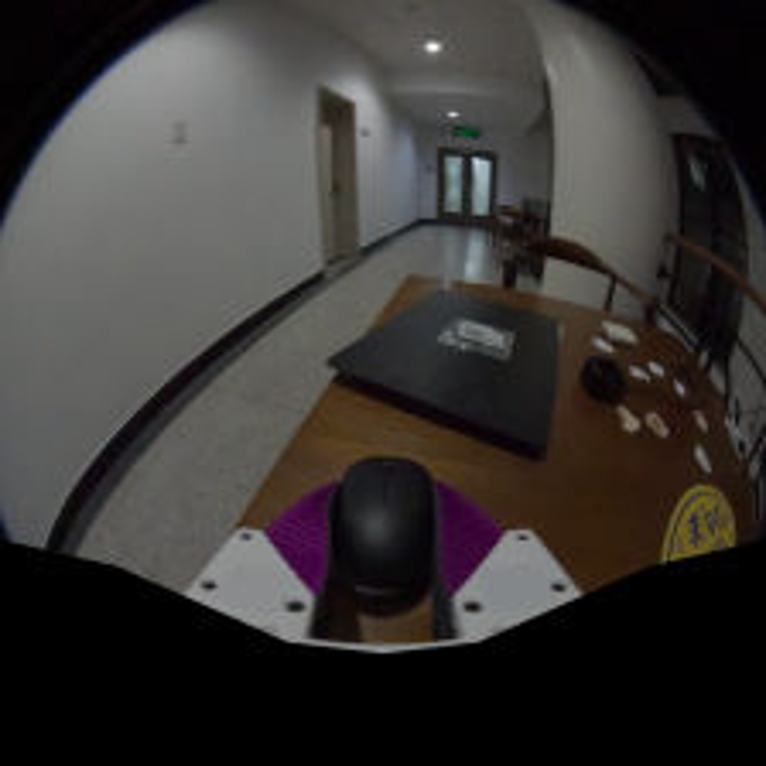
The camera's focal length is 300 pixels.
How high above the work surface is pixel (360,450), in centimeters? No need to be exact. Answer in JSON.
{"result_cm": 0}
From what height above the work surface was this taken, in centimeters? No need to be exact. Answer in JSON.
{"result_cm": 18}
